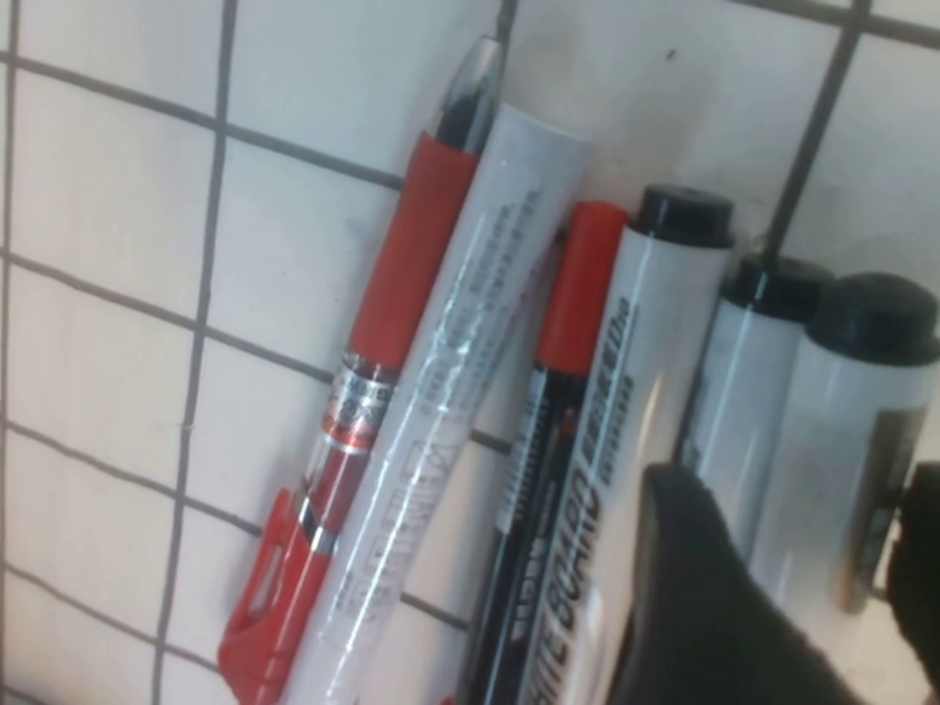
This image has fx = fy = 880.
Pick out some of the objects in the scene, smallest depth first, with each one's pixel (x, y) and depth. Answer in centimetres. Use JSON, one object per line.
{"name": "white plastic tube", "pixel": [859, 395], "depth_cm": 11.5}
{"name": "white plastic tube", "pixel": [669, 269], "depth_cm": 12.8}
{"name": "white plastic tube", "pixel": [738, 404], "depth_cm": 13.1}
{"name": "white plastic tube", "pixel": [528, 176], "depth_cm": 13.5}
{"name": "black marker with red cap", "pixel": [503, 624], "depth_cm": 16.1}
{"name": "red pen", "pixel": [262, 638], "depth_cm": 18.2}

